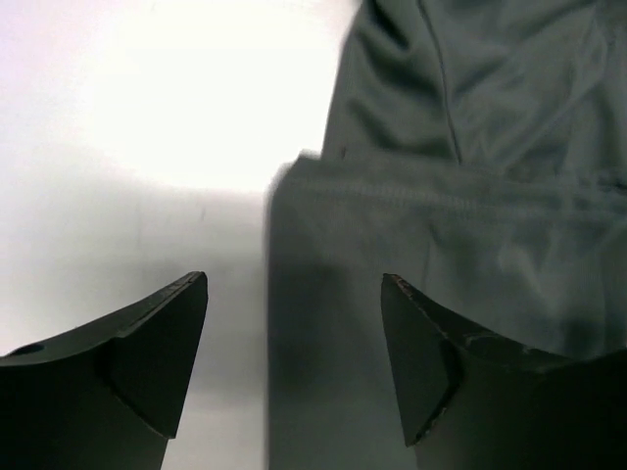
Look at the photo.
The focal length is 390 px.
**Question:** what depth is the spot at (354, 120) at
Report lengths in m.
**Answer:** I'd estimate 0.210 metres.

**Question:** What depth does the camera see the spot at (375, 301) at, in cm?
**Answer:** I'd estimate 22.9 centimetres.

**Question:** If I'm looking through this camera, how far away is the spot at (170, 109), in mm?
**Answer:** Somewhere near 191 millimetres.

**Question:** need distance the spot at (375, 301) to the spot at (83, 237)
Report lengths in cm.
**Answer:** Looks like 16.2 centimetres.

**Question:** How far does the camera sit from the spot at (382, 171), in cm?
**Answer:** Estimated at 21.7 centimetres.

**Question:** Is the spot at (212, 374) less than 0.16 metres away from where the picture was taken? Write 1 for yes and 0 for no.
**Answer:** 0

